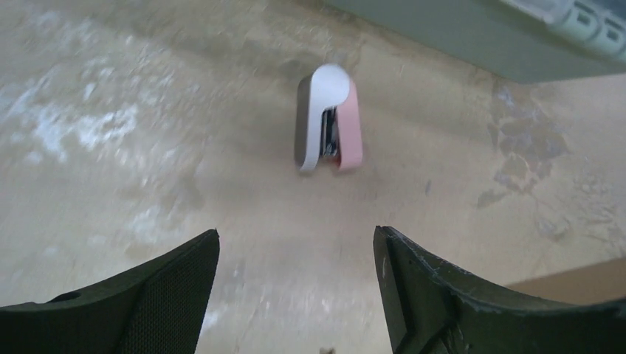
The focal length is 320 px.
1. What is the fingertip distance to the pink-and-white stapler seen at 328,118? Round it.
0.08 m.
